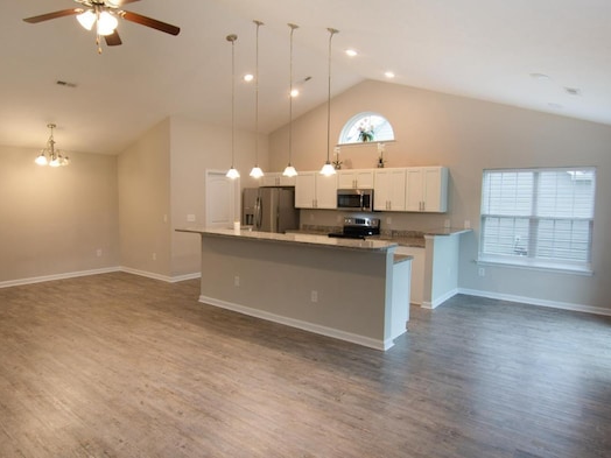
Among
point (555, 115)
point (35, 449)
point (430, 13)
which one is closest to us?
point (35, 449)

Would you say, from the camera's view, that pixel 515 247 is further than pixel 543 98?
Yes

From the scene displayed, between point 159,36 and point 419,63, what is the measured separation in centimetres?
317

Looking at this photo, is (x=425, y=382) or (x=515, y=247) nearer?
(x=425, y=382)

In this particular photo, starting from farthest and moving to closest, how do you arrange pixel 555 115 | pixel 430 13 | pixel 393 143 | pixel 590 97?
pixel 393 143
pixel 555 115
pixel 590 97
pixel 430 13

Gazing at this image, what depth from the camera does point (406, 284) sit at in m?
4.69

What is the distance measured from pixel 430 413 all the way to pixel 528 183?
4592 millimetres

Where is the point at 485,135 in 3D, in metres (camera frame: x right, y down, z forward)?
(2.85, -1.48, 6.35)

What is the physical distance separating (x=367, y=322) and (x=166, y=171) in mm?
4827

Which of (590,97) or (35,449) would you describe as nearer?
(35,449)

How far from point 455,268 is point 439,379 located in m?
3.45

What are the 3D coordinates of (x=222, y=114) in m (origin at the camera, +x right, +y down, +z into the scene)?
(-1.61, -2.20, 7.59)

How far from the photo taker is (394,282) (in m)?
4.39

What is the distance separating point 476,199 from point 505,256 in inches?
40.2

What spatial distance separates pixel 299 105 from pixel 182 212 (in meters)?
3.14

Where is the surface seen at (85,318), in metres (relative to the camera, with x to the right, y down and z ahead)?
(-2.85, 1.16, 5.06)

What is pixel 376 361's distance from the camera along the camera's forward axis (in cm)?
389

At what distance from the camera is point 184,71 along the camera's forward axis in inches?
228

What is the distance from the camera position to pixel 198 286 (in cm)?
702

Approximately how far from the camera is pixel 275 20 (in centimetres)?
477

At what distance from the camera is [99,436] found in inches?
102

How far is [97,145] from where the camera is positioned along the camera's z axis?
24.8ft

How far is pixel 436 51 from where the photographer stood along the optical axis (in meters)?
4.02
